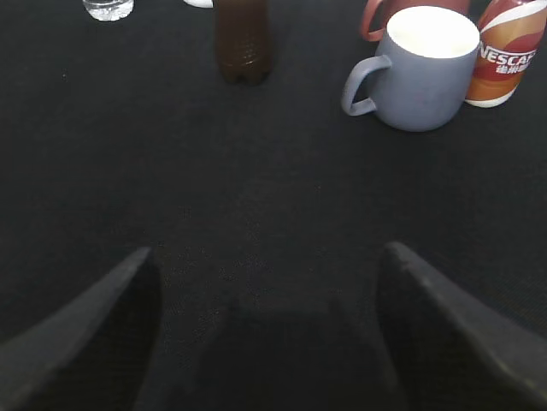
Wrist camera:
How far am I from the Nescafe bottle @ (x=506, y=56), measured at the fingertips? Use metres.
Looks like 0.329 m.
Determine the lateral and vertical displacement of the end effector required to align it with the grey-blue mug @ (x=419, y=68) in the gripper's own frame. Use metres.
Just 0.118 m right and 0.024 m up.
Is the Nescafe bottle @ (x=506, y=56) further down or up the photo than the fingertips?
In the photo, the Nescafe bottle @ (x=506, y=56) appears further up.
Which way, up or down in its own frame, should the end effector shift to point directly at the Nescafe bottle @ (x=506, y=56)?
You'd move up.
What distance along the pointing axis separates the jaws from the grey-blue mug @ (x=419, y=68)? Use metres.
0.230 m along the approach axis.
